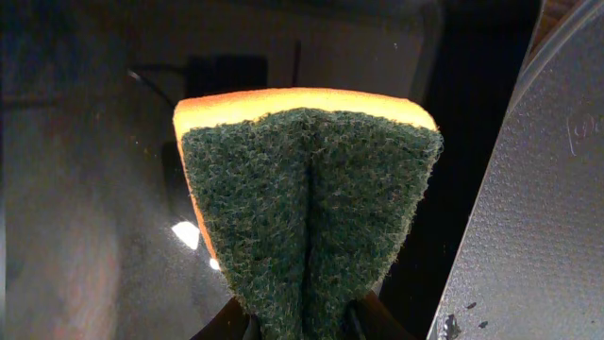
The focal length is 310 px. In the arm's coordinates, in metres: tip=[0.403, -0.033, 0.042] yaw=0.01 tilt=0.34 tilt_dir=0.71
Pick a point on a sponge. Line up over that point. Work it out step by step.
Sponge: pixel (307, 208)
Where the gripper would land: (301, 279)
Gap right in the image ≈ -0.005 m
Gap up in the image ≈ 0.032 m
Image right, in the arm's axes = (cos(yaw), sin(yaw)) = (cos(0.01), sin(0.01)) = (1.000, 0.010)
Image up, in the arm's axes = (-sin(yaw), cos(yaw)) = (-0.010, 1.000)
Move = gap right × image right + gap up × image up = -0.005 × (1.000, 0.010) + 0.032 × (-0.010, 1.000) = (-0.005, 0.032) m
Goal = tip + move = (0.403, -0.033) + (-0.005, 0.032) = (0.398, -0.001) m
Distance to move = √((-0.005)² + 0.032²) = 0.032 m
Already lined up (within 0.02 m)? 0.032 ≥ 0.02, so no
